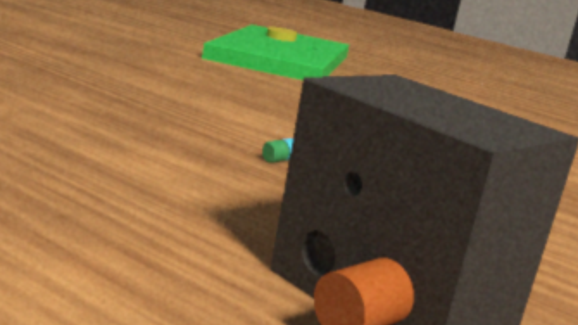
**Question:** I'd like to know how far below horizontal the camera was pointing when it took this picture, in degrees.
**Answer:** 18

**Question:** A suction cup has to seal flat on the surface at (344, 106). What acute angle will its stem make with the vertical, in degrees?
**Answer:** 89

